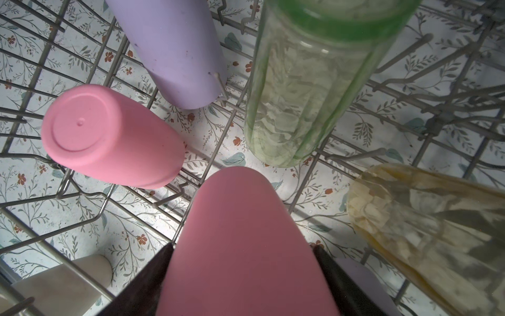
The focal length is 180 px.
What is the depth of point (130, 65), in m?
0.277
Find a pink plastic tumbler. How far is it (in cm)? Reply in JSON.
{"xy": [104, 136], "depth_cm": 11.9}
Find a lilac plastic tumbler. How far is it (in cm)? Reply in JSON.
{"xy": [169, 30], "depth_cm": 11.8}
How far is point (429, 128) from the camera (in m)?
0.210
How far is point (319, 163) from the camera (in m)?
0.228
